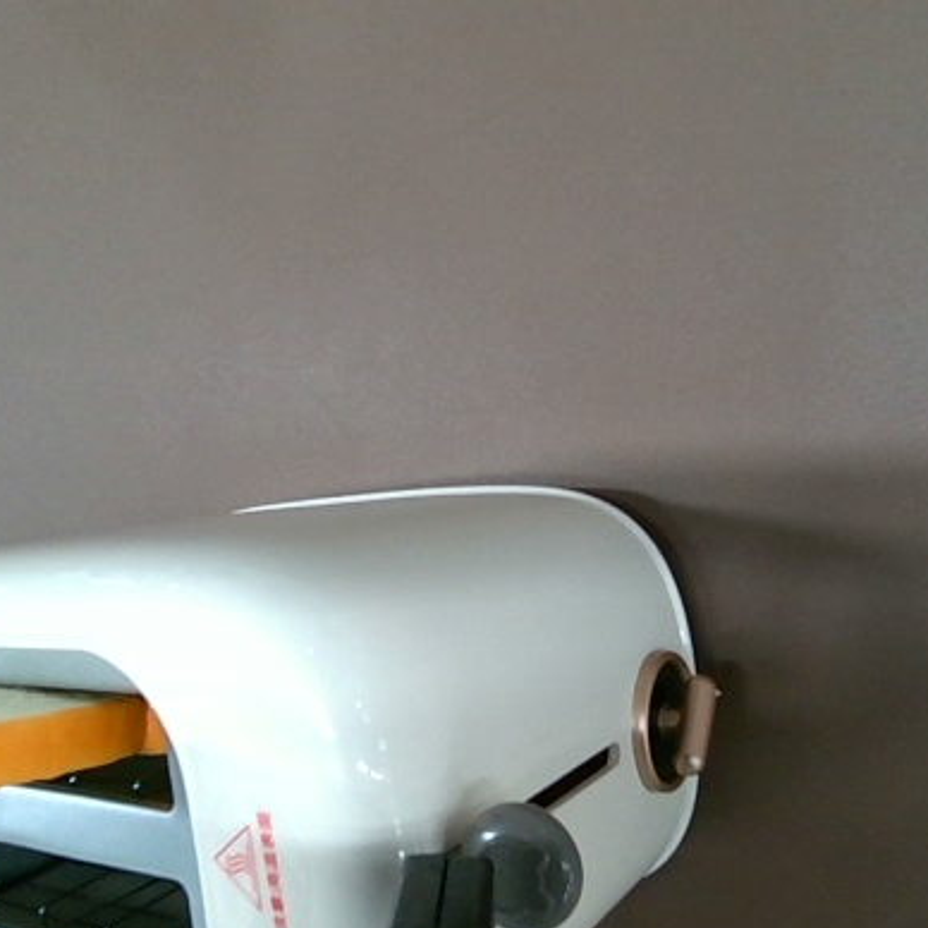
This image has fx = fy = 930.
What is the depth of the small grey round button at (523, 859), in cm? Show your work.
Actual span ≈ 2.3 cm
Opposite edges: (500, 806), (554, 926)
Apparent span = sqrt((554 - 500)^2 + (926 - 806)^2) = 132 px
Depth = focal length * actual span / apparent span = 930 * 2.3 / 132 = 16.2 cm
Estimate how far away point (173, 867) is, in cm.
19.7
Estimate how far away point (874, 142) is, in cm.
25.2
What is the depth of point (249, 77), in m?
0.361
